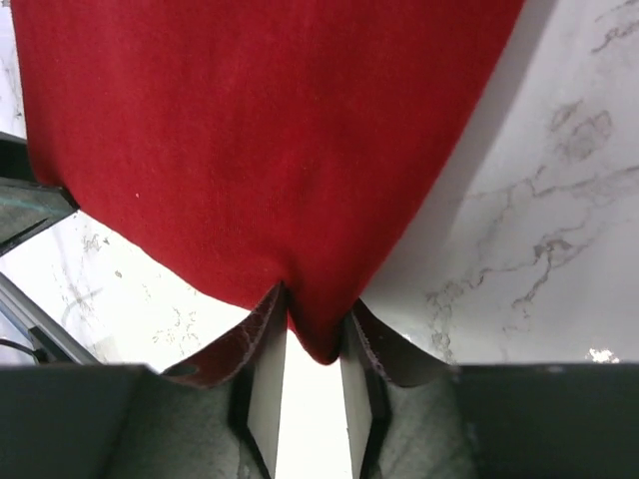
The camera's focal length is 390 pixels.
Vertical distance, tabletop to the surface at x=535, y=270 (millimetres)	0
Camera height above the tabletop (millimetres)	111
